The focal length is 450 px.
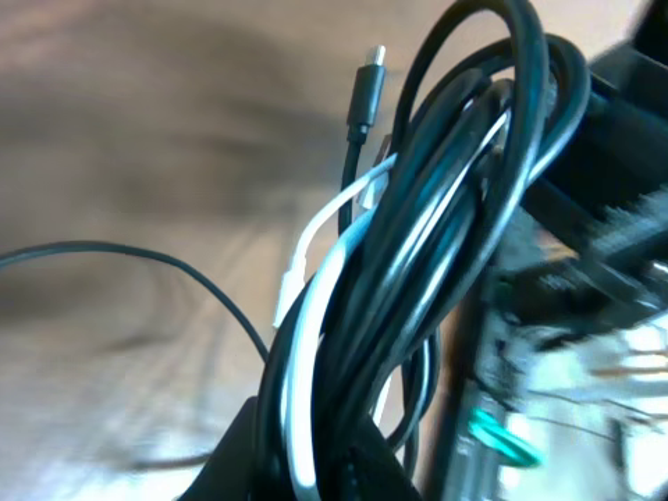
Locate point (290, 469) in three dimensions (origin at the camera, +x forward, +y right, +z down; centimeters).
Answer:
(6.4, -0.6, 3.2)

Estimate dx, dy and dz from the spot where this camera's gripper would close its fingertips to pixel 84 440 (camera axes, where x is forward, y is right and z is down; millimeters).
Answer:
(118, -116, 59)

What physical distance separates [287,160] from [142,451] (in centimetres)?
22.7

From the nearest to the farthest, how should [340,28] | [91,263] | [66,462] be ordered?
[66,462] < [91,263] < [340,28]

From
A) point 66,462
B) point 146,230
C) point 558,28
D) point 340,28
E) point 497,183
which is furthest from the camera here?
point 558,28

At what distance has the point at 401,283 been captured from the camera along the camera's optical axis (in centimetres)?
6.8

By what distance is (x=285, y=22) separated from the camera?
410 millimetres

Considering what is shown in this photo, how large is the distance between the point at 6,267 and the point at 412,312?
0.749 feet

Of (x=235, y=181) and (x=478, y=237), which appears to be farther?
(x=235, y=181)

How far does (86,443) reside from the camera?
0.698ft

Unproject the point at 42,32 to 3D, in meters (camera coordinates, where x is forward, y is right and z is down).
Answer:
(0.262, -0.177, -0.132)

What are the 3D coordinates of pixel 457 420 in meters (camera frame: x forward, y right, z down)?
(0.366, 0.098, 0.137)

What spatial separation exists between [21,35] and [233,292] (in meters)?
0.198

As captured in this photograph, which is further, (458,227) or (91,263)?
(91,263)

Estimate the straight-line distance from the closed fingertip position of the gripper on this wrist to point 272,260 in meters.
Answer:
0.227

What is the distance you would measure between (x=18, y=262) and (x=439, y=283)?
0.755 ft

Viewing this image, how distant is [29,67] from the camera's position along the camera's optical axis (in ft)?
0.821

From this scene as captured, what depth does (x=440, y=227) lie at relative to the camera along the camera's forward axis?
2.72 inches

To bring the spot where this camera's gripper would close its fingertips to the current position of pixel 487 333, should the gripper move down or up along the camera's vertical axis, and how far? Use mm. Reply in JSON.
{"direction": "down", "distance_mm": 39}

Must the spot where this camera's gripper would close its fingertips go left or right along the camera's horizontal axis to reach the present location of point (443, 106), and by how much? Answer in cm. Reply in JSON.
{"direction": "right", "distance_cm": 2.5}

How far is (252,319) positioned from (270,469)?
233 millimetres

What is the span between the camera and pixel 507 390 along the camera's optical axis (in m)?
0.399

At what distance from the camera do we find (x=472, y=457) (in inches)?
14.17

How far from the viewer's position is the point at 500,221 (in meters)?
0.067

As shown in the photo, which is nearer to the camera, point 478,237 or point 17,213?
point 478,237

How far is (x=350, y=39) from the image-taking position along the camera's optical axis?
466mm

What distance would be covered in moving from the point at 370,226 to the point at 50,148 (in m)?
0.246
